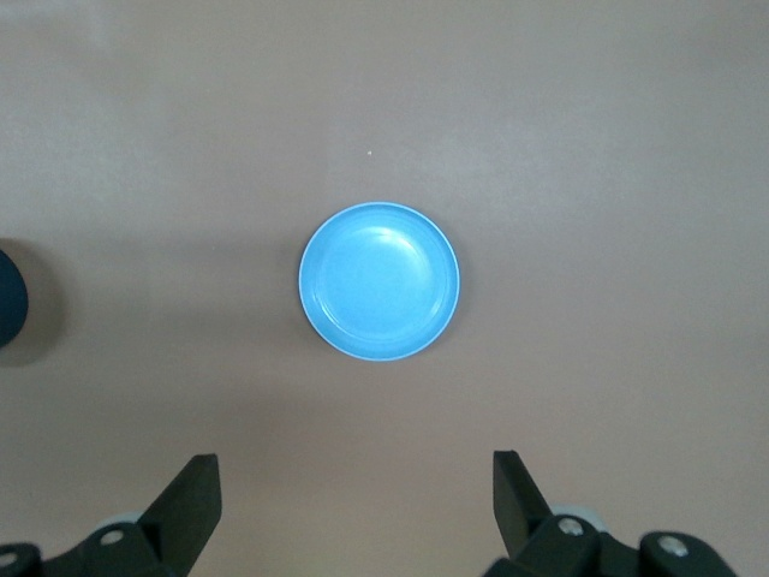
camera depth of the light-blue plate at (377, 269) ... 58.3 centimeters
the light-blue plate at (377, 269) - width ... 19.7 centimeters
